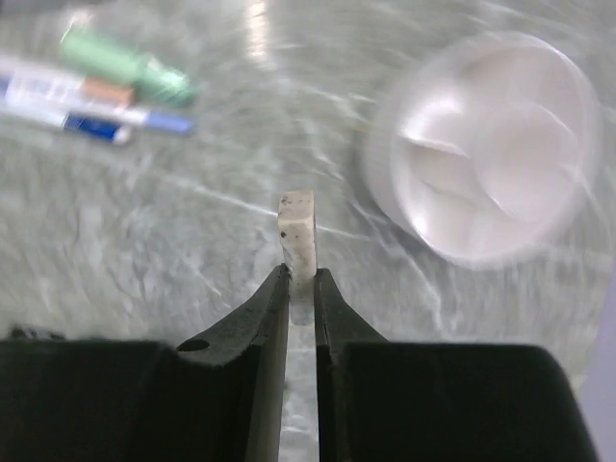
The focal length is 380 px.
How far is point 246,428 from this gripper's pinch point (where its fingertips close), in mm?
87

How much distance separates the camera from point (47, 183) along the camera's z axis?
0.909 feet

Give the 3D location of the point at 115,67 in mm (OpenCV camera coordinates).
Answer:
(-141, -114, 265)

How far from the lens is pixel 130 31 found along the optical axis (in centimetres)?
26.2

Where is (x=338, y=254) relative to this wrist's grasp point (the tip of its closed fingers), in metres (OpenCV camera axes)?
(0.027, 0.005, 0.199)

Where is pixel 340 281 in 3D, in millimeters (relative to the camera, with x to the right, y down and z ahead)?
(24, 49, 356)

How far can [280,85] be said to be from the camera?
295 millimetres

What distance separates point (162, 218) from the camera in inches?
11.93

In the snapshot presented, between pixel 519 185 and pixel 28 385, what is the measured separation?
0.876 ft

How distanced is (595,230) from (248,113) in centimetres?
38.8

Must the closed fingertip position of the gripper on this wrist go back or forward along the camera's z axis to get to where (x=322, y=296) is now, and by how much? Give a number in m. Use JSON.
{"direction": "back", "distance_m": 0.040}

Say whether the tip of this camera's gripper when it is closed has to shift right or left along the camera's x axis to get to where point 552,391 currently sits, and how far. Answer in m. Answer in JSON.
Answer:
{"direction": "right", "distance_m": 0.025}

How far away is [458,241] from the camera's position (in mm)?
267

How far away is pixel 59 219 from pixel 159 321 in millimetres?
114

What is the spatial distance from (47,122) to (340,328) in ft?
0.901

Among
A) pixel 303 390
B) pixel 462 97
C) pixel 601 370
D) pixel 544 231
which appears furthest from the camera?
pixel 601 370

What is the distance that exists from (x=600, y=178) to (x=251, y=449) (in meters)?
0.455

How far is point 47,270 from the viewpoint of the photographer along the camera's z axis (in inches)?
11.61

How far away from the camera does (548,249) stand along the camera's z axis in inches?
15.88

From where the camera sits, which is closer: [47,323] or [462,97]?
[462,97]

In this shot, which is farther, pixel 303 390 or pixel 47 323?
pixel 303 390

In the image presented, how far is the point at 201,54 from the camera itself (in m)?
0.276

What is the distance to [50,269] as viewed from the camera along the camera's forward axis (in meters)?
0.295

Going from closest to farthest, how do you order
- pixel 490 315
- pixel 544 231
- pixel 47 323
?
pixel 544 231 < pixel 47 323 < pixel 490 315

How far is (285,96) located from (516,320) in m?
0.347

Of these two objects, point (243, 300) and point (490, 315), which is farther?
point (490, 315)

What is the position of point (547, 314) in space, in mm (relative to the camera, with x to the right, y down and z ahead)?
(266, 98, 431)
